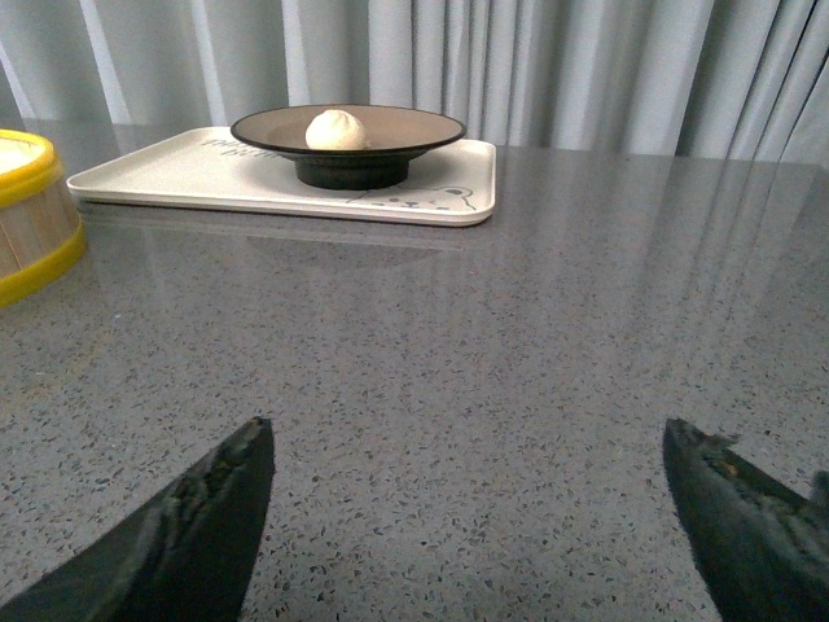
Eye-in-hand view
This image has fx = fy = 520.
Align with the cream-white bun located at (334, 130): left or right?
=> left
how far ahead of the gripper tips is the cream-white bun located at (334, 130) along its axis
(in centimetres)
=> 42.9
